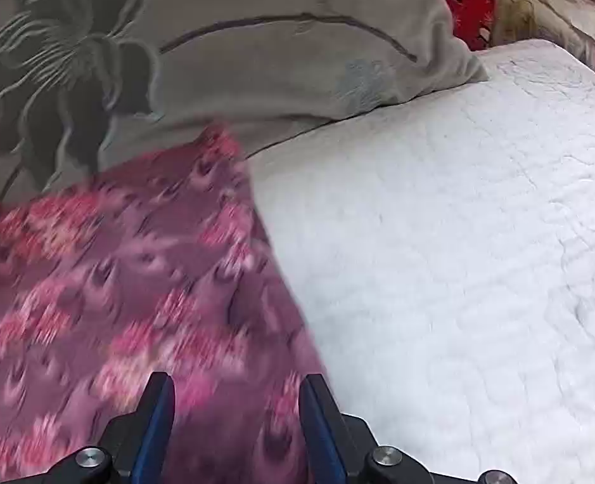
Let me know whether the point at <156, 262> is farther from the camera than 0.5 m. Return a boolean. false
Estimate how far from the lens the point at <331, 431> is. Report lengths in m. approx. 0.087 m
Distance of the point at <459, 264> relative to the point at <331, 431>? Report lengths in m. approx. 0.127 m
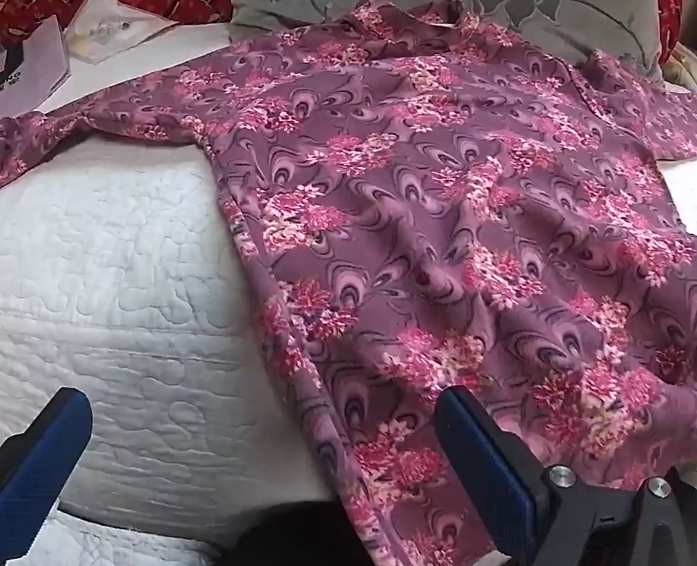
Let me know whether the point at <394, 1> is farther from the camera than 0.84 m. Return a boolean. false
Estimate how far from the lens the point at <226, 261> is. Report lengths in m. approx. 0.241 m
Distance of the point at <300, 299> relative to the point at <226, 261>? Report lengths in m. approx. 0.054 m
